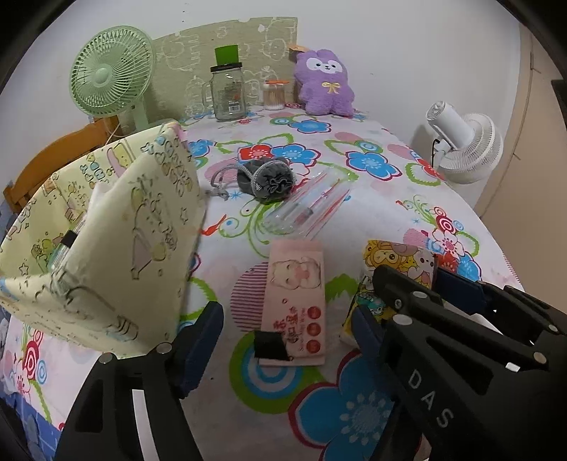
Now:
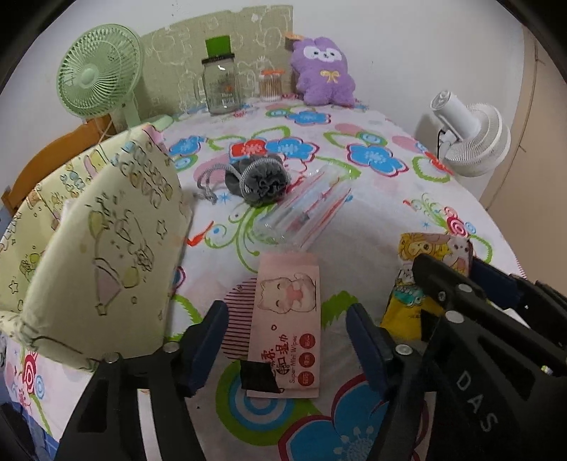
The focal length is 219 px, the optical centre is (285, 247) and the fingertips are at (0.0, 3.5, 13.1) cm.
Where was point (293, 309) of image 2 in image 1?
[301, 286]
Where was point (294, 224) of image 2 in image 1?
[300, 217]
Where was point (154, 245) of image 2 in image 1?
[178, 228]
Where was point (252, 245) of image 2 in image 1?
[262, 236]
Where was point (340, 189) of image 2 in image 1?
[339, 189]
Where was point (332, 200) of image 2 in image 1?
[333, 198]
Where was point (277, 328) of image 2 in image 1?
[287, 301]
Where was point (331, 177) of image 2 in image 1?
[332, 179]
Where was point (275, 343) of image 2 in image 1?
[285, 314]
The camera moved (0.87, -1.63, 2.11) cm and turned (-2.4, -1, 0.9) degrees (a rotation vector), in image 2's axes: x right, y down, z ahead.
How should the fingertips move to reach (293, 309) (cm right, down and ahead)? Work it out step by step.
Match in image 1: (301, 286)
Lens distortion: small
With the camera's turn undone = (301, 286) rotated by (2.4, 1, -0.9) degrees = (305, 276)
Shift in y = 276 − 309 = -33 px
Pixels from centre = 276 − 247 = 29 px
Depth = (focal length × move down − pixels from centre × move ahead) ÷ shift = (219 × (-1.63) − 29 × 2.11) ÷ (-33) = (-356.97 − 61.19) ÷ (-33) = -418.16 ÷ (-33) = 12.7 cm
Right of the camera = (x − centre x) × depth ÷ focal length = (293 − 285) × 12.7 ÷ 219 = 0.5 cm
Down from the camera = (y − centre y) × depth ÷ focal length = (309 − 247) × 12.7 ÷ 219 = 3.6 cm
Offset = (right, down, depth) − fingertips = (0.5, 3.6, 12.7) − (0.0, 3.5, 13.1) = (0.5, 0.1, -0.4) cm
If I closed now, would that point be between the fingertips? yes
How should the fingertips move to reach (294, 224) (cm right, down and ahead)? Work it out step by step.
Match in image 1: (300, 217)
Lens distortion: small
With the camera's turn undone = (300, 217) rotated by (2.4, 1, -0.9) degrees = (303, 207)
Shift in y = 207 − 224 = -17 px
Pixels from centre = 207 − 247 = -40 px
Depth = (focal length × move down − pixels from centre × move ahead) ÷ shift = (219 × (-1.63) − (-40) × 2.11) ÷ (-17) = (-356.97 − (-84.4)) ÷ (-17) = -272.57 ÷ (-17) = 16.0 cm
Right of the camera = (x − centre x) × depth ÷ focal length = (294 − 285) × 16.0 ÷ 219 = 0.7 cm
Down from the camera = (y − centre y) × depth ÷ focal length = (224 − 247) × 16.0 ÷ 219 = -1.7 cm
Offset = (right, down, depth) − fingertips = (0.7, -1.7, 16.0) − (0.0, 3.5, 13.1) = (0.7, -5.2, 2.9) cm
If I closed now, would that point be between the fingertips? no
